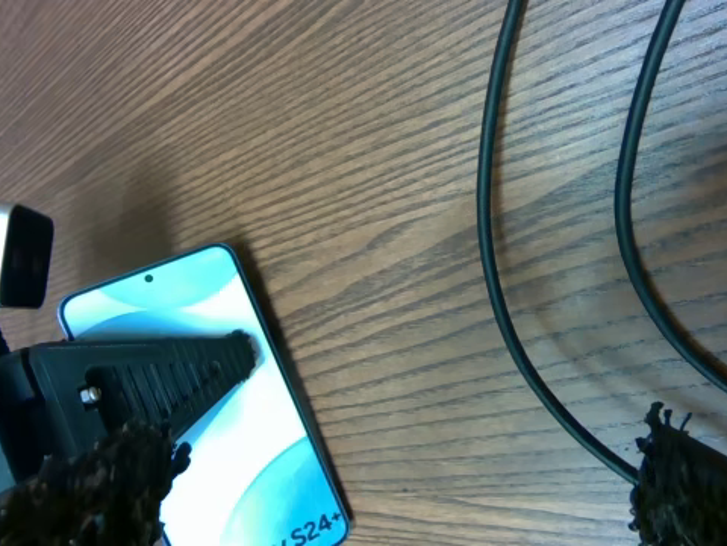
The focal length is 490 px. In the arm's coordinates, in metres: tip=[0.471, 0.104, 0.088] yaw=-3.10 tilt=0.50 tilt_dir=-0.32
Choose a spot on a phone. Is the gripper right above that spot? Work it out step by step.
Phone: at (253, 495)
Going straight down, the gripper lands at: (530, 308)
Offset right in the image: about -0.126 m
Offset up in the image: about -0.113 m
Image right, in the arm's axes = (cos(yaw), sin(yaw)) = (cos(-3.10), sin(-3.10)) = (-0.999, -0.042)
Image up, in the arm's axes = (-sin(yaw), cos(yaw)) = (0.042, -0.999)
Move = offset right * image right + offset up * image up = -0.126 * (-0.999, -0.042) + (-0.113) * (0.042, -0.999) = (0.121, 0.118) m
New position = tip + move = (0.471, 0.104) + (0.121, 0.118) = (0.592, 0.222) m
Distance to move = sqrt(0.121^2 + 0.118^2) = 0.169 m
Lined up (within 0.02 m)? 0.169 >= 0.02, so no
